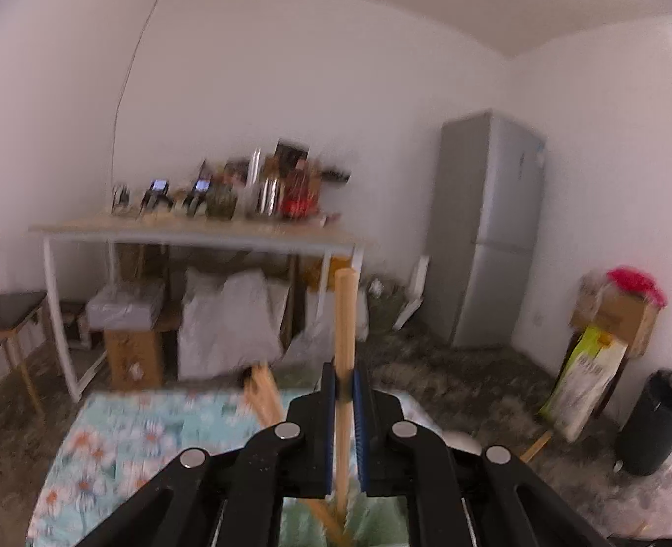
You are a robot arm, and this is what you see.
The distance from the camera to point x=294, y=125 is 1.91m.
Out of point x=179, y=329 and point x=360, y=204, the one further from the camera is point x=360, y=204.
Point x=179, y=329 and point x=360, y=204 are 1.48m apart.
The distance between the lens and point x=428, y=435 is 0.07m.
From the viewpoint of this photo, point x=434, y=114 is 2.08m away.
